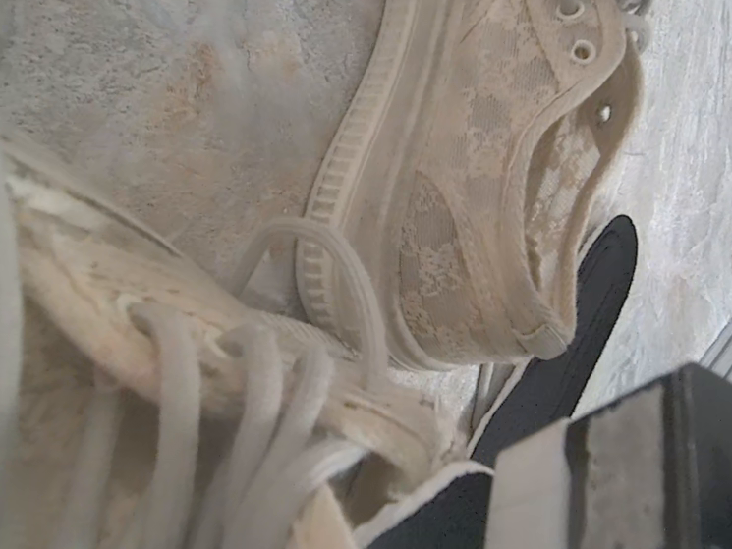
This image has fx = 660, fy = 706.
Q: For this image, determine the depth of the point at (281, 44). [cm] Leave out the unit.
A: 21.4
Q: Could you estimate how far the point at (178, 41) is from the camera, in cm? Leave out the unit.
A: 18.9
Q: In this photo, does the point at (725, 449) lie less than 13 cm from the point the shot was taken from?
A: yes
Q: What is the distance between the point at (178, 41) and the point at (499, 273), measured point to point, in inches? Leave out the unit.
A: 4.5
